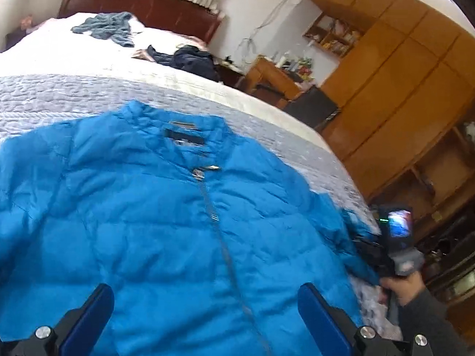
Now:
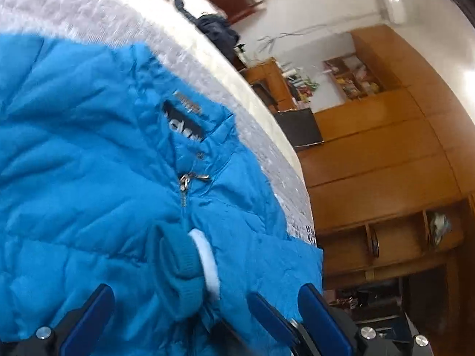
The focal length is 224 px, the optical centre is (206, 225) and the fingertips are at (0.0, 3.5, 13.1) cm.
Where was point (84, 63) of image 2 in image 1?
[103, 126]
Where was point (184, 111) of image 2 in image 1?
[182, 131]
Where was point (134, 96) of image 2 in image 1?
[142, 134]
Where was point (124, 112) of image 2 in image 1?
[139, 145]
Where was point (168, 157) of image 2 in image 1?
[179, 162]
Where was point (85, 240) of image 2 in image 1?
[135, 217]
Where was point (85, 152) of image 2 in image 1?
[124, 173]
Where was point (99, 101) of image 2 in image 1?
[120, 143]
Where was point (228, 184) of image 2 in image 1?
[237, 167]
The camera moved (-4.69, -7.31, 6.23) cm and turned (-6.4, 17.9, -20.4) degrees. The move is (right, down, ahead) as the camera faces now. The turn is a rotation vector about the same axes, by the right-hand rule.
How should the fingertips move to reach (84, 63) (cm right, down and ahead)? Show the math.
Match in image 1: (103, 126)
Lens distortion: too large to triangulate
Estimated depth ≈ 11.3 cm
Right of the camera ≈ -9.0 cm
Down from the camera ≈ -11.9 cm
Offset = (right, down, depth) − fingertips = (-9.0, -11.9, 11.3) − (0.0, 3.5, 13.1) = (-9.0, -15.4, -1.8) cm
Between the fingers? no
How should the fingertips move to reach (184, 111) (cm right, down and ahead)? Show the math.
Match in image 1: (182, 131)
Lens distortion: too large to triangulate
Estimated depth ≈ 22.0 cm
Right of the camera ≈ -2.4 cm
Down from the camera ≈ -12.4 cm
Offset = (right, down, depth) − fingertips = (-2.4, -12.4, 22.0) − (0.0, 3.5, 13.1) = (-2.4, -15.9, 8.9) cm
Between the fingers? no
